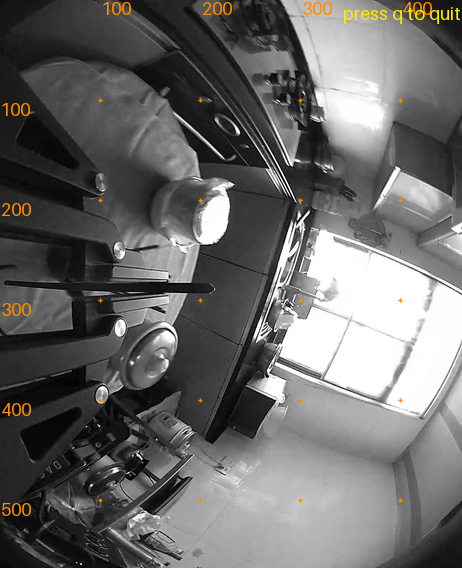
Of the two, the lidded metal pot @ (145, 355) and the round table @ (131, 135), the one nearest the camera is the round table.
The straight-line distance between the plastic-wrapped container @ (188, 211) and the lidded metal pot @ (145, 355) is 36.1 centimeters.
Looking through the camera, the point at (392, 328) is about 127.0 centimeters away.
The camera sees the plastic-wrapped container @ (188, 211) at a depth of 44.4 centimeters.
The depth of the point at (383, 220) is 123.6 centimeters.
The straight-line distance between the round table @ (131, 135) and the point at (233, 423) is 177.8 centimeters.
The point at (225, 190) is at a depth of 48.4 centimeters.
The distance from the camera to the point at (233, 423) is 142.9 centimeters.
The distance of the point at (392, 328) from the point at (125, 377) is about 178.8 centimeters.
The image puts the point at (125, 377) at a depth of 48.4 centimeters.
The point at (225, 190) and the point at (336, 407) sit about 182.5 centimeters from each other.
